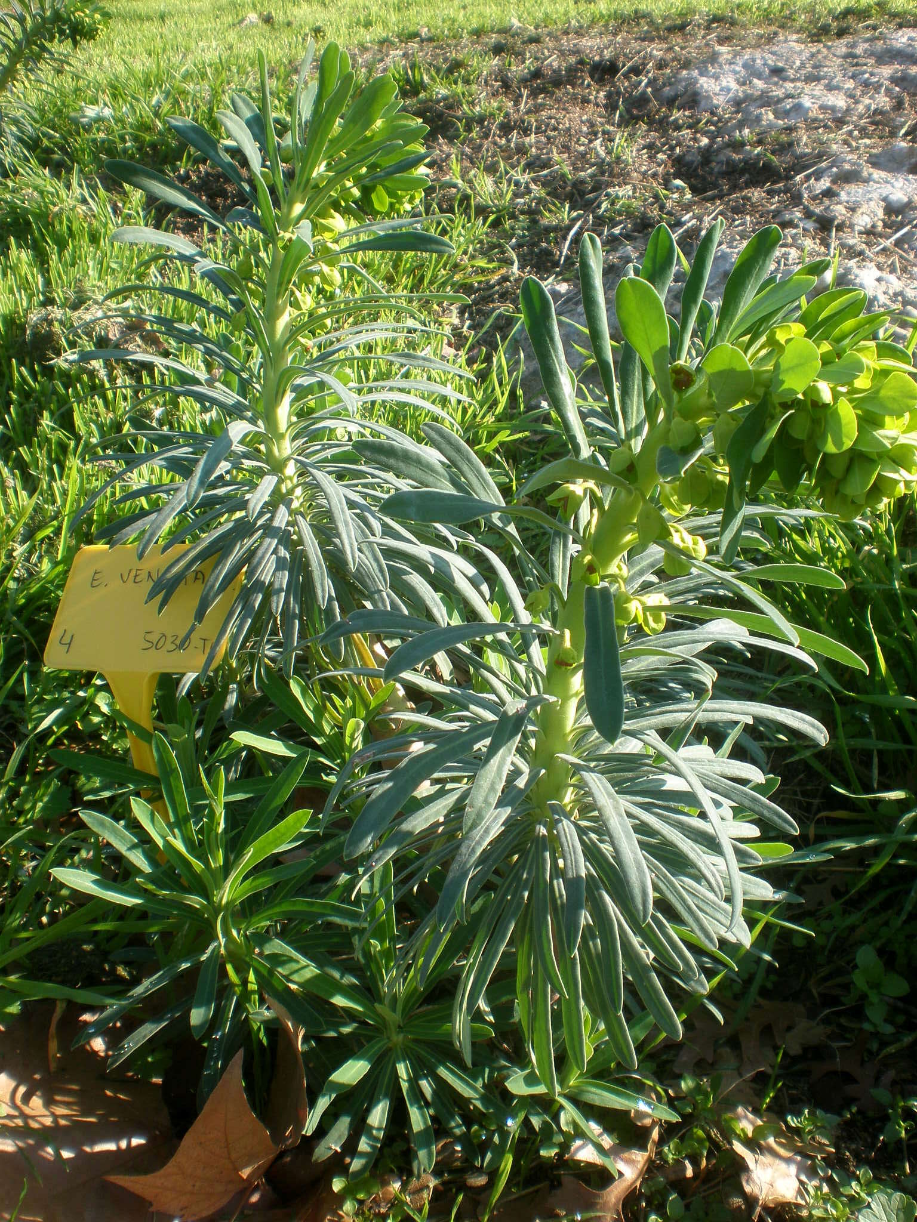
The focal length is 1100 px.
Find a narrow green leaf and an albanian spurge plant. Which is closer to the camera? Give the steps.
Narrow green leaf: at (553, 361), depth ≈ 47.8 cm
Albanian spurge plant: at (282, 357), depth ≈ 63.8 cm
Comparison: 47.8 < 63.8
Closer: narrow green leaf
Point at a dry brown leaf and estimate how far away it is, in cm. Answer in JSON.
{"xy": [286, 1085], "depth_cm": 56.0}
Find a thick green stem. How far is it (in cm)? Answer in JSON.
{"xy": [575, 644], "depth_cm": 49.8}
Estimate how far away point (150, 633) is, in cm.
63.8
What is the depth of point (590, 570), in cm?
47.4
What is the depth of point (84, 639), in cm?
64.2
